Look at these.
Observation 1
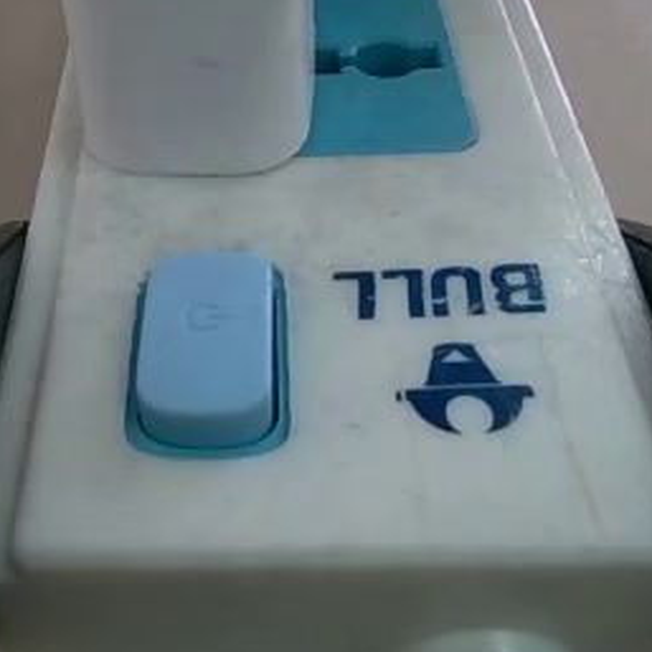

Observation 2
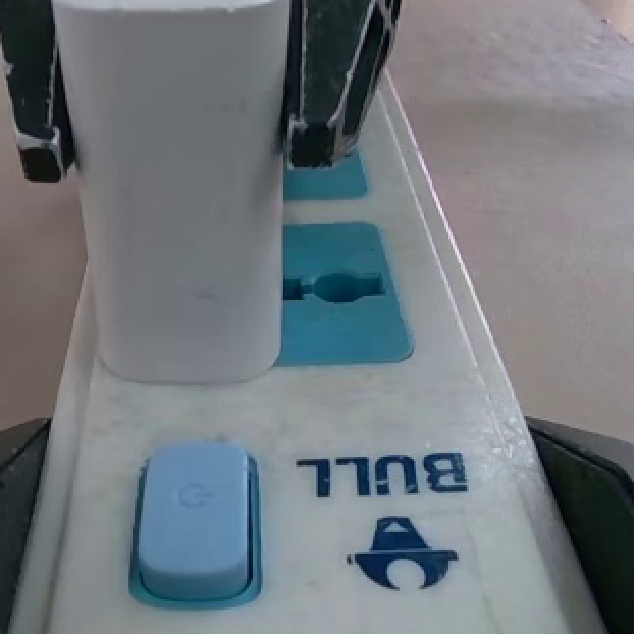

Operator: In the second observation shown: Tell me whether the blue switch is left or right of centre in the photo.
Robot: left
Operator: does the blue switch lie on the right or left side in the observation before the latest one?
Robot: left
